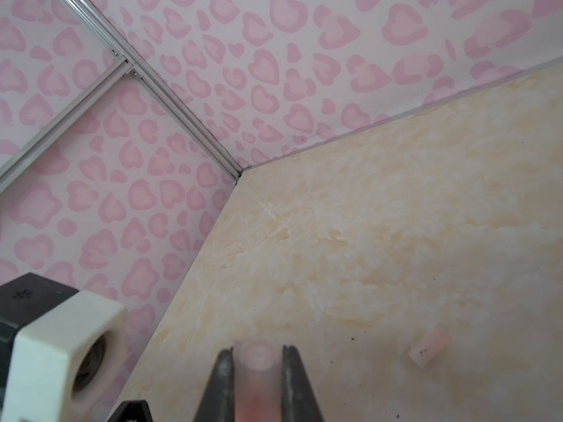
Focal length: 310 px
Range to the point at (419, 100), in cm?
Maybe 55.8 cm.
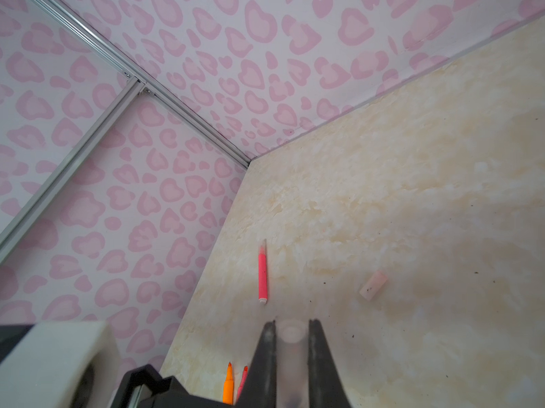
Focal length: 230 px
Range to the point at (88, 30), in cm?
Maybe 63.6 cm.
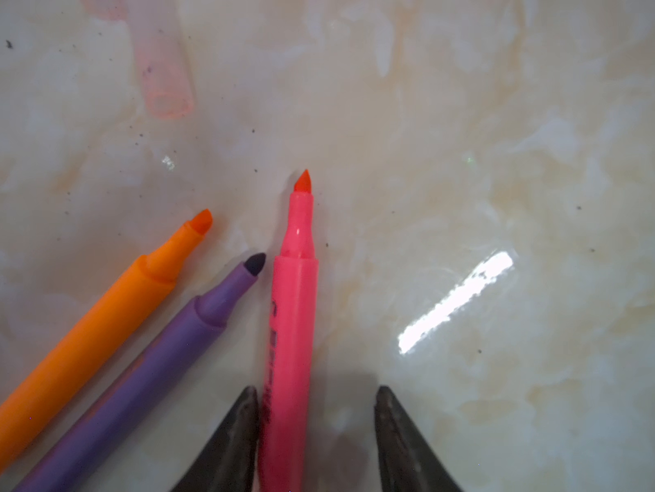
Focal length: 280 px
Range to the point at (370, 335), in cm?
Maybe 9.8 cm.
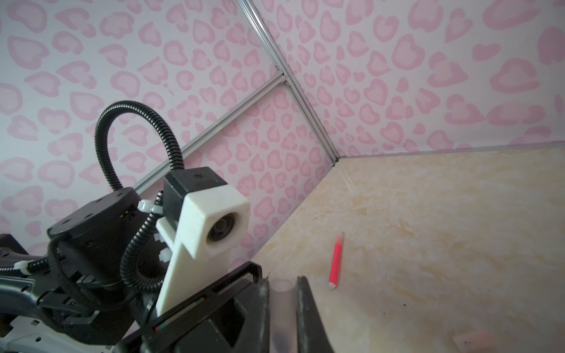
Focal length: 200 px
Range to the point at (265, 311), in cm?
Maybe 7.2 cm.
